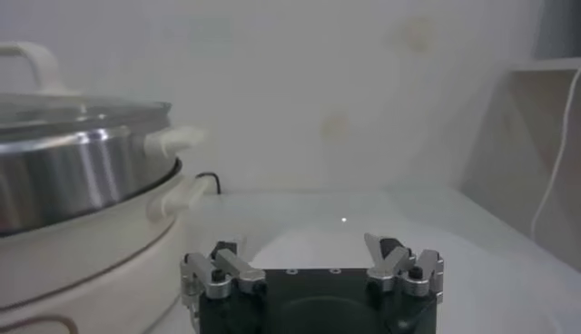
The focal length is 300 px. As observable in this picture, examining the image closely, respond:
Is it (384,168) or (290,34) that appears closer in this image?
(290,34)

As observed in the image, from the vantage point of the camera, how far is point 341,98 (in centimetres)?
59.4

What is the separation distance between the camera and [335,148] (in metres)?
0.630

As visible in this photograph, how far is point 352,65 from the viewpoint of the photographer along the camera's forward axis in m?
0.574

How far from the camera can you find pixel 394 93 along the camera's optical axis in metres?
0.592

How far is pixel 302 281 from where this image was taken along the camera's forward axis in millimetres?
155

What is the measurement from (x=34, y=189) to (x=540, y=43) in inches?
30.94

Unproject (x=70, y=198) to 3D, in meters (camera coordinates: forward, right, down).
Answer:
(0.225, -0.169, 0.019)

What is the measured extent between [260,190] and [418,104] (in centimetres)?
37.6

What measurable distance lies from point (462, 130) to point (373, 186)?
0.216 meters

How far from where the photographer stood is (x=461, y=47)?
56.4 centimetres

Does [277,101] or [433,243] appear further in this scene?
[277,101]

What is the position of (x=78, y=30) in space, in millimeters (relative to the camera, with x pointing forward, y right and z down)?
(568, -411, -273)

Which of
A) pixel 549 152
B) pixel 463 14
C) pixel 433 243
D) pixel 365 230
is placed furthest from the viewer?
pixel 549 152

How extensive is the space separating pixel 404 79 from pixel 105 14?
0.577 metres

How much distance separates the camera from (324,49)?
0.563 metres

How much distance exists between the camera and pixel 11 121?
20.5 centimetres

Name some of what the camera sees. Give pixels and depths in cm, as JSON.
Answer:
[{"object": "steamer", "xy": [73, 171], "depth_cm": 22.4}]
